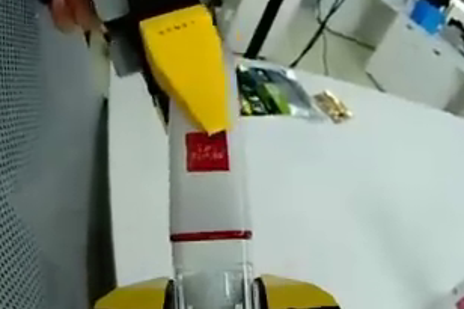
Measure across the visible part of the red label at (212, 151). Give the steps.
True size ≈ 1.4 cm
Endpoints: (187, 153), (228, 151)
Size in pixels = √((228 − 187)² + (153 − 151)²) = 41 px
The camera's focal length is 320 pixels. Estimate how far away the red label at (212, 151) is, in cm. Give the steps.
Distance = focal length × true size ÷ size in pixels = 320 × 1.4 ÷ 41 = 10.9 cm
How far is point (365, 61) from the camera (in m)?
3.15
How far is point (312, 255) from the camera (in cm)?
27.2
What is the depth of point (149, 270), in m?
0.21
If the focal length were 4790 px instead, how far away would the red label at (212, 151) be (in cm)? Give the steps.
Distance = focal length × true size ÷ size in pixels = 4790 × 1.4 ÷ 41 = 163.6 cm
